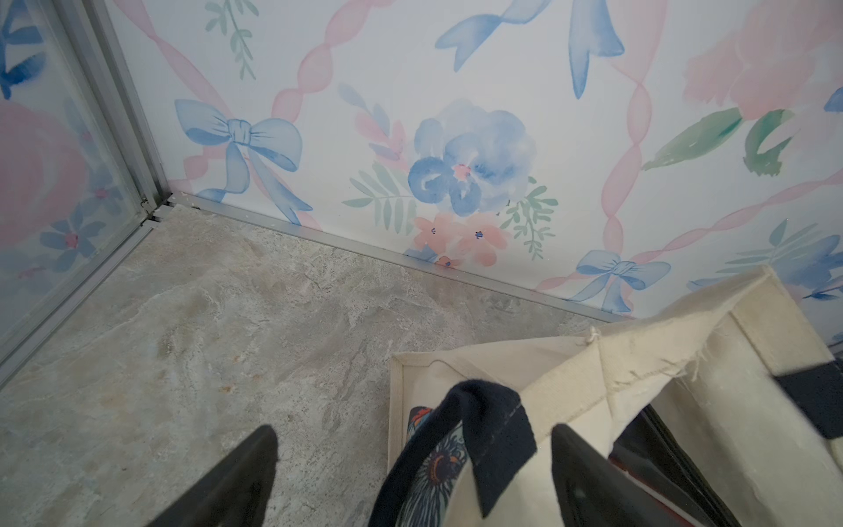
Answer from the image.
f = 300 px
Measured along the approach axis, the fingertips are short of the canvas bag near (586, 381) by 4.4 centimeters.
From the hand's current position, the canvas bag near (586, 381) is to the right.
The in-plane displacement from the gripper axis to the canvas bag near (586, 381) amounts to 8.5 centimeters to the right and 2.4 centimeters down.
